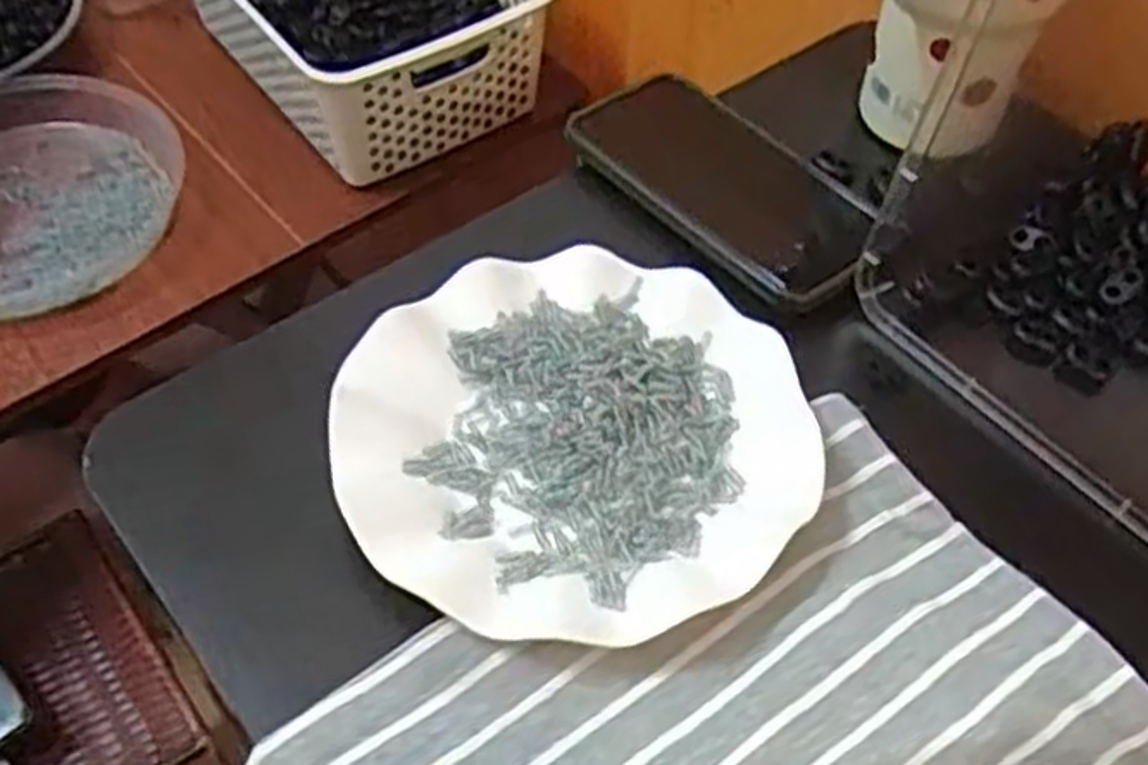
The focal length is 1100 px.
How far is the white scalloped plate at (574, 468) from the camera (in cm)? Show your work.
Opposite edges: (327, 445), (825, 445)
True size ~ 19.7 cm
Size in the image = 825 - 327 = 498 px
Distance from the camera = focal length * true size / size in the image = 1100 * 19.7 / 498 = 43.5 cm
